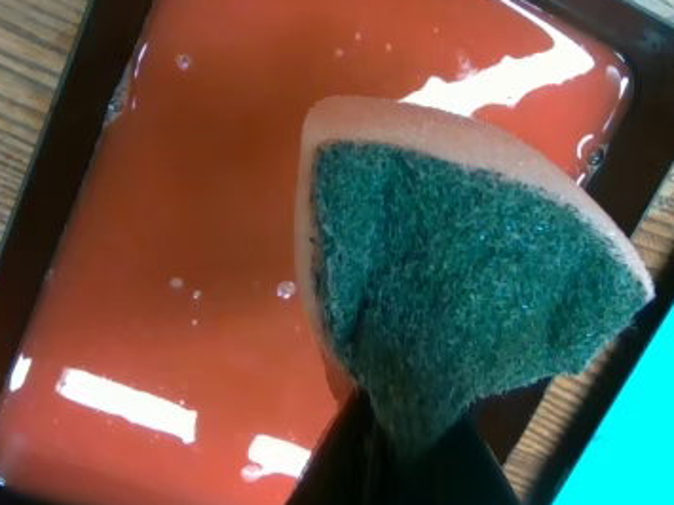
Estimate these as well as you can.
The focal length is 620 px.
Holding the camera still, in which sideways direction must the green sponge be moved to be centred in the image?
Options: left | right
left
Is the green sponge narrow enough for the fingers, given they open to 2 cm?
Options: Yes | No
No
